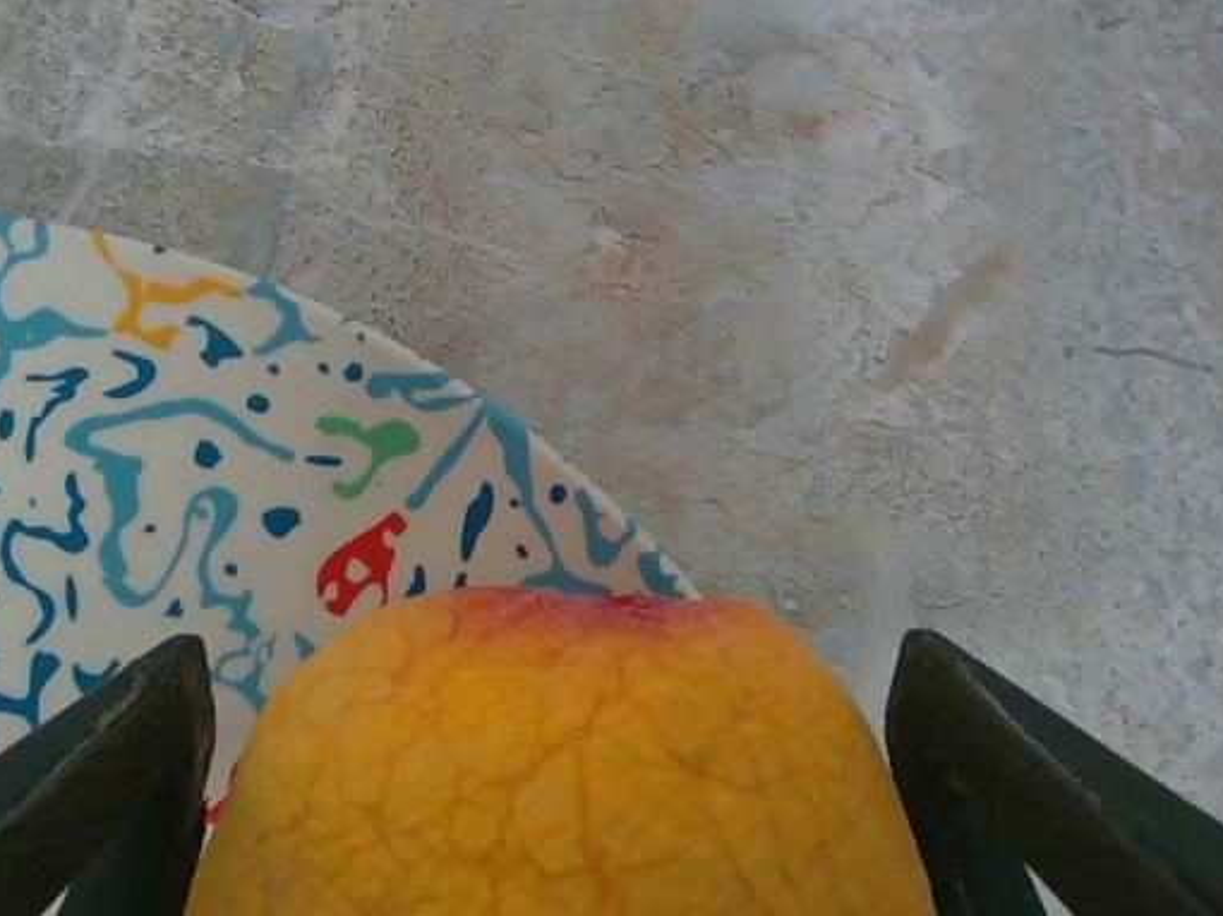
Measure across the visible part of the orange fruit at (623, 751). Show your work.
Actual span ≈ 5.2 cm
Edge pixels: (245, 751), (878, 751)
Apparent span = 878 - 245 = 633 px
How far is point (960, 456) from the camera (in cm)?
13.4
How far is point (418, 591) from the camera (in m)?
0.115
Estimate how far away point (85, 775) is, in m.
0.069
